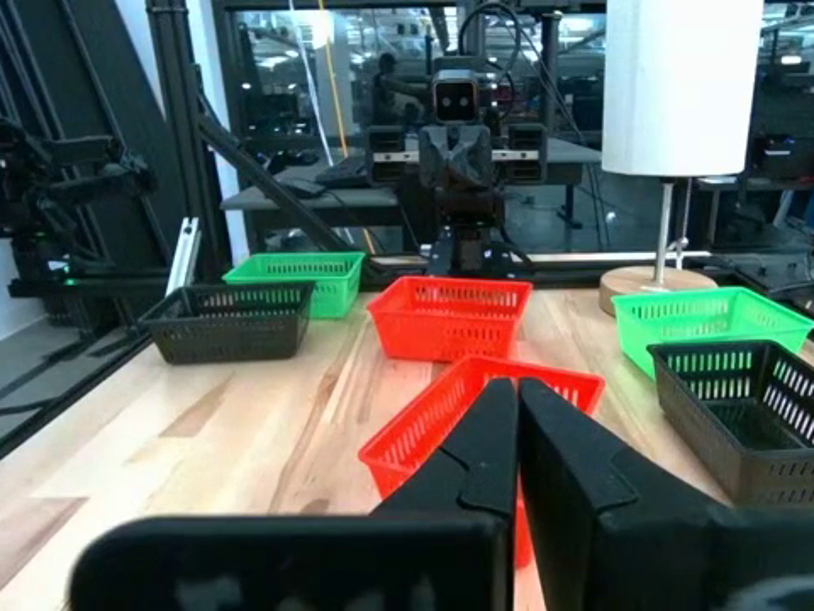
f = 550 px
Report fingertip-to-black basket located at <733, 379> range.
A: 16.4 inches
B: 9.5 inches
A
